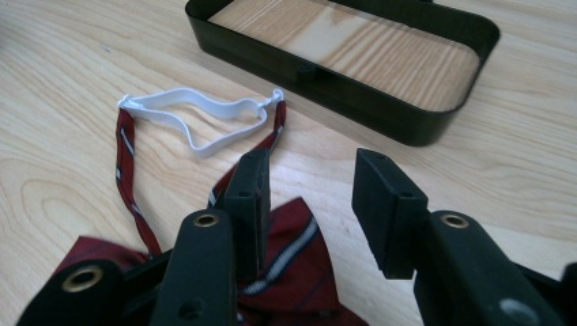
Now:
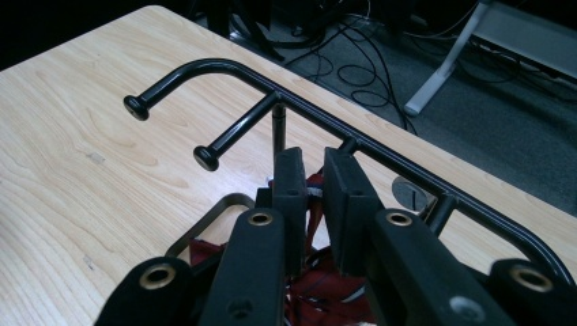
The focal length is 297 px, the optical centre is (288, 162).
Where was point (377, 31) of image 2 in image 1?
out of view
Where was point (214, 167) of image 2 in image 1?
moved
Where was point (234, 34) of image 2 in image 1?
out of view
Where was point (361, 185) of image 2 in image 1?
on the gripper
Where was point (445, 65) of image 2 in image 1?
out of view
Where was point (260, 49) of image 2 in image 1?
out of view
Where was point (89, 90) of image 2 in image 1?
out of view
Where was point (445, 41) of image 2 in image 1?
out of view
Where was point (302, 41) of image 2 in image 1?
out of view
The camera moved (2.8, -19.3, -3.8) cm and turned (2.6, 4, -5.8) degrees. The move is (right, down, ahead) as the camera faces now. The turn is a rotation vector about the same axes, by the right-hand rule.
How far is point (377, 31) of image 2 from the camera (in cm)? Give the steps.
Same point in image 1: out of view, so can't triangulate
Estimated depth: about 170.6 cm
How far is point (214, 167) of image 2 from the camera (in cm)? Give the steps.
Same point in image 1: it moved, so can't triangulate
Estimated depth: about 12.2 cm
